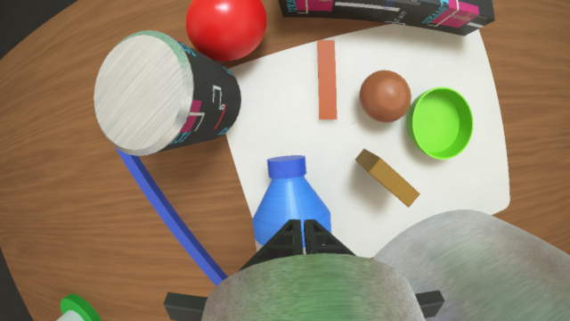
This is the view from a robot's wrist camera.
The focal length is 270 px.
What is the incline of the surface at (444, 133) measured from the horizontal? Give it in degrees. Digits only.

0

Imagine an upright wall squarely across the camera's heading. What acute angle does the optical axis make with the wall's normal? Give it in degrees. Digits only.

80

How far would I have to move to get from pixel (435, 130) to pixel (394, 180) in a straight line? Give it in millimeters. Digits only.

87

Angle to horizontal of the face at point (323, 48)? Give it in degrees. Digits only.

0

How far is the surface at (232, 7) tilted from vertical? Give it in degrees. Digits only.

65

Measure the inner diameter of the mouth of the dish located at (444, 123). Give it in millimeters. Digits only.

59

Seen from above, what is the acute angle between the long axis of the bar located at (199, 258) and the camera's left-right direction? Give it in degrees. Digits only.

54

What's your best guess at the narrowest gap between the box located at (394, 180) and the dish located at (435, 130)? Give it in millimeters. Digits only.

31

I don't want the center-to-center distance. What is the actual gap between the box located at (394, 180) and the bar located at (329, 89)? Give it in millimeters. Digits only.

35

